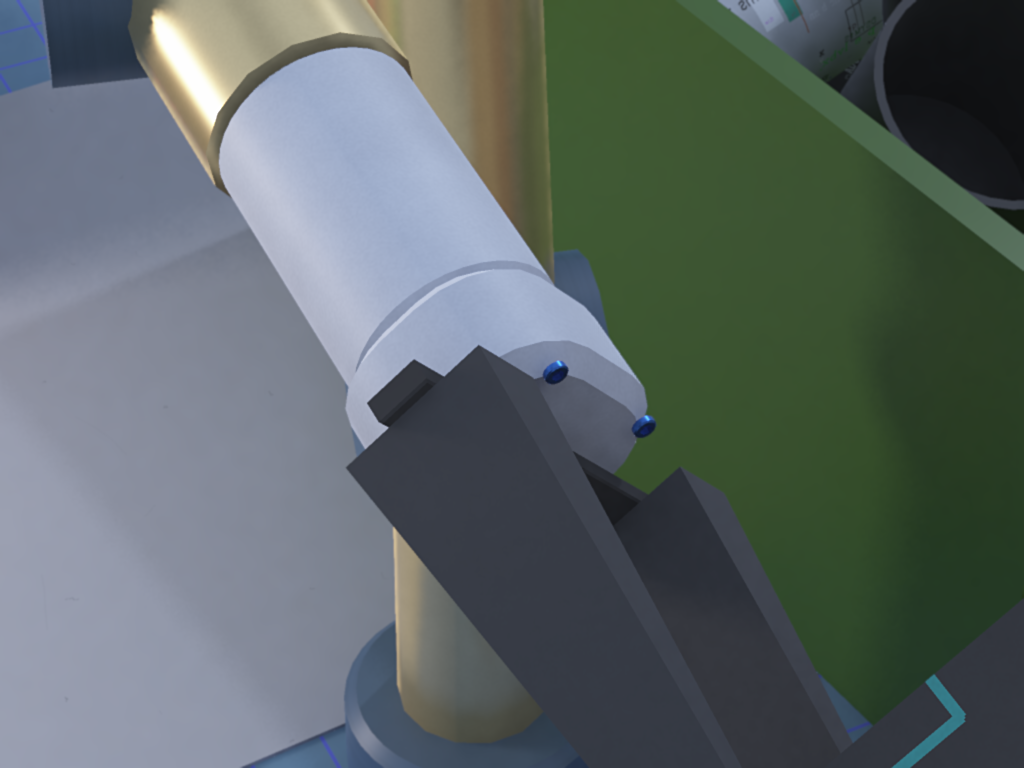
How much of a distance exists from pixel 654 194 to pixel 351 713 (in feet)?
0.646

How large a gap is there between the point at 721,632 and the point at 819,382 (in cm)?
35.7

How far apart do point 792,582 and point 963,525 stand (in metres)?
0.112

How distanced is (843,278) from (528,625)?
0.394m

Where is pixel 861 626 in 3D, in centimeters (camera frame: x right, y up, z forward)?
(11.5, -8.0, 94.2)

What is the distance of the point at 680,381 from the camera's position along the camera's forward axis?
0.981 m

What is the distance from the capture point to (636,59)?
92.4 cm

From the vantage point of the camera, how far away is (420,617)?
0.878 meters

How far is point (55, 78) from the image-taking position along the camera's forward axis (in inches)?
25.48

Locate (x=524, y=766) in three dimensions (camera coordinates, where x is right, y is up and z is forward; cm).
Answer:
(0.4, -12.0, 90.0)

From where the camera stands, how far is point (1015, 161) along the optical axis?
3.394 ft

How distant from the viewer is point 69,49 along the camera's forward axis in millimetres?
636

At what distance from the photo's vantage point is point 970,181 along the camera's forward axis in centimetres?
102.9

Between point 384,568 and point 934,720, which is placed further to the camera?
point 384,568

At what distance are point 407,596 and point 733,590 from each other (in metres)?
0.330

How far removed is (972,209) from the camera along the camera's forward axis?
0.814 m

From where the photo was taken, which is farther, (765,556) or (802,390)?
(765,556)

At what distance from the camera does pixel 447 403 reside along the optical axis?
515mm

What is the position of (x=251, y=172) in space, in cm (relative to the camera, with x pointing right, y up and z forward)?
(-5.4, 4.4, 59.5)

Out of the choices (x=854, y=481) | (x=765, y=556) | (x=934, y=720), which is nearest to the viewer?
(x=934, y=720)

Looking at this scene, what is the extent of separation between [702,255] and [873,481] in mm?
96

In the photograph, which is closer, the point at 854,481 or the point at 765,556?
the point at 854,481

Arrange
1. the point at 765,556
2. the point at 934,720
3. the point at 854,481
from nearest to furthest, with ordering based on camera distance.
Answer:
1. the point at 934,720
2. the point at 854,481
3. the point at 765,556
